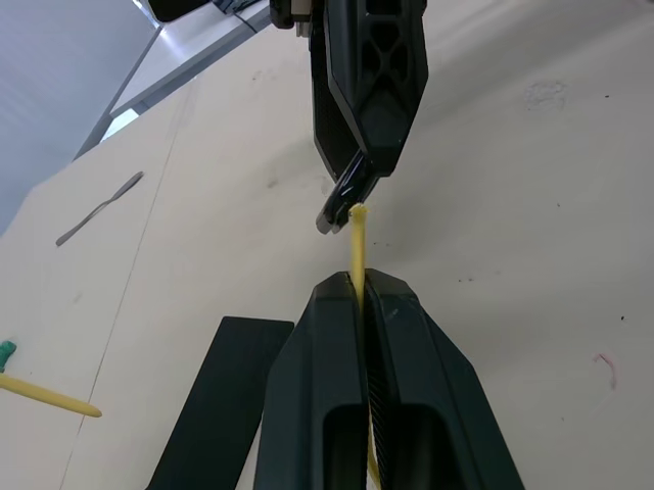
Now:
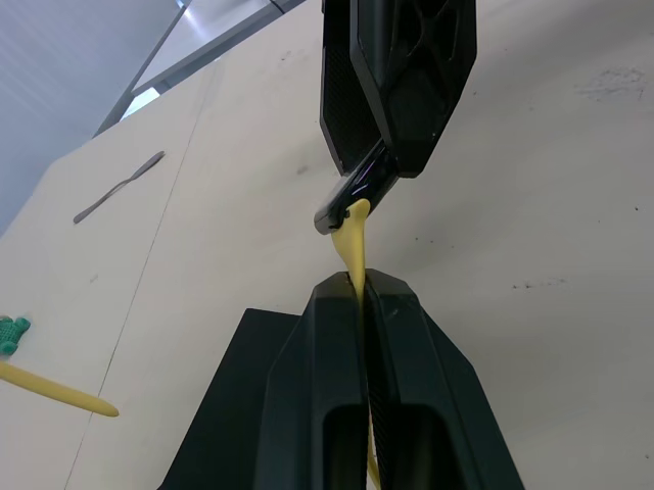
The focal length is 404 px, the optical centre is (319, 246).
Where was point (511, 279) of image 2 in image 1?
[455, 274]
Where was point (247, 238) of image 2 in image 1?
[223, 251]
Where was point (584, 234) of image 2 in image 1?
[515, 230]
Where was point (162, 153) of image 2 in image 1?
[141, 173]
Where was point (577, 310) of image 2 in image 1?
[509, 298]
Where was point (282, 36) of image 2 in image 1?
[253, 56]
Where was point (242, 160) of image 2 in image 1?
[217, 177]
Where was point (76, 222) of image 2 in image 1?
[58, 244]
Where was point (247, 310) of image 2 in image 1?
[224, 318]
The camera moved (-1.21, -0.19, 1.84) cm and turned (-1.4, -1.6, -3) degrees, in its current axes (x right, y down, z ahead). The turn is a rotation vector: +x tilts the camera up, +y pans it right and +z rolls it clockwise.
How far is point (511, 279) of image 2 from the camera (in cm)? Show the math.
In image 1: (455, 274)
Lens distortion: small
Corrected for the turn = (455, 274) rotated by (1.4, 1.6, 3) degrees = (466, 272)
Disparity in x = 466 - 511 = -45 px
Pixels from centre = 466 - 319 = 147 px
Depth = (focal length · move right - pixels from centre · move ahead) / disparity = (404 · (-1.21) - 147 · 1.84) / (-45) = (-488.84 - 270.48) / (-45) = -759.32 / (-45) = 16.9 cm
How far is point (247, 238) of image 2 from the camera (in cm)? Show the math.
In image 1: (223, 251)
Lens distortion: small
Corrected for the turn = (223, 251) rotated by (1.4, 1.6, 3) degrees = (235, 236)
Disparity in x = 235 - 247 = -12 px
Pixels from centre = 235 - 319 = -84 px
Depth = (focal length · move right - pixels from centre · move ahead) / disparity = (404 · (-1.21) - (-84) · 1.84) / (-12) = (-488.84 - (-154.56)) / (-12) = -334.28 / (-12) = 27.9 cm
